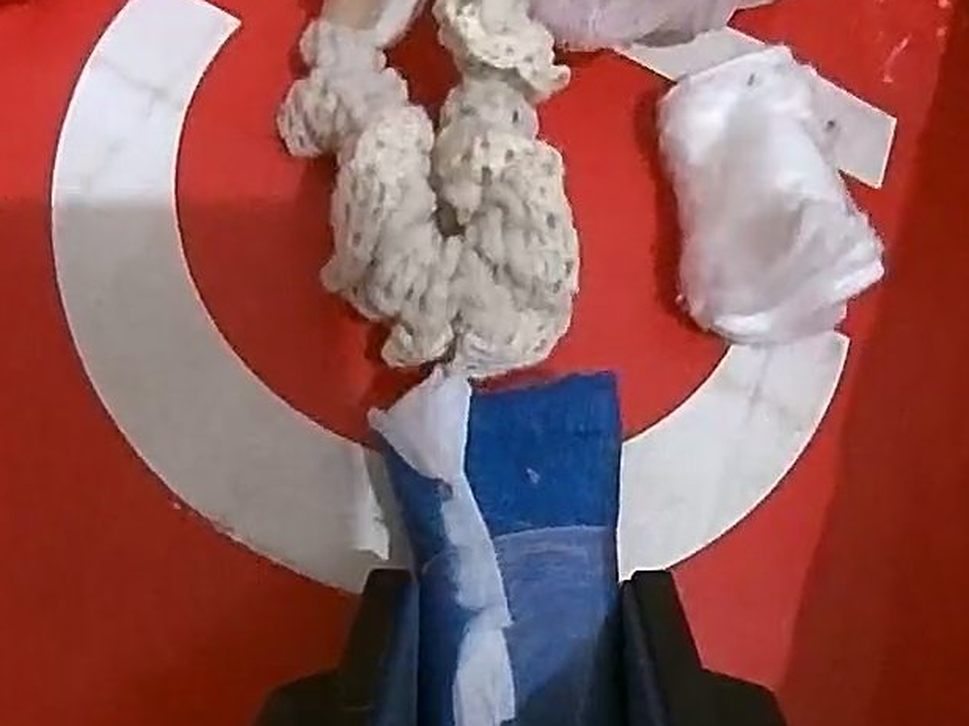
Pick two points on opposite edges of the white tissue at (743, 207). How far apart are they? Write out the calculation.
Real span ≈ 2.7 cm
Endpoints: (681, 231), (838, 173)
Span in pixels = √((838 − 681)² + (231 − 173)²) = 167 px
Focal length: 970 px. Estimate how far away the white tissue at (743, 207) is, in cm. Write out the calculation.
Depth = focal length × real span / span in pixels = 970 × 2.7 / 167 = 15.7 cm
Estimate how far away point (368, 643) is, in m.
0.100
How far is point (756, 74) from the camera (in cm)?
15.7
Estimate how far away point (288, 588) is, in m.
0.126
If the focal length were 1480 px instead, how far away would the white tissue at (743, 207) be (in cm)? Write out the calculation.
Depth = focal length × real span / span in pixels = 1480 × 2.7 / 167 = 23.9 cm
